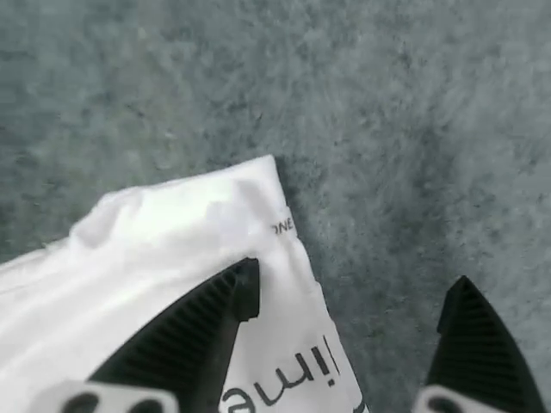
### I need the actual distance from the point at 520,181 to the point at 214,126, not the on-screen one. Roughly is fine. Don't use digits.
Twelve centimetres.

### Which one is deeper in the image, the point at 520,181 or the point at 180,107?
The point at 520,181.

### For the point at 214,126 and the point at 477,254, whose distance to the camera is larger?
The point at 477,254.

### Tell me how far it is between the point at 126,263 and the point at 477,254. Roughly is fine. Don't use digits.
Thirteen centimetres.

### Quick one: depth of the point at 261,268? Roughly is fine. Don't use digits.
Thirteen centimetres.

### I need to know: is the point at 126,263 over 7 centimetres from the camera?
Yes.

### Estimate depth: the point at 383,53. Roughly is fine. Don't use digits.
Thirteen centimetres.

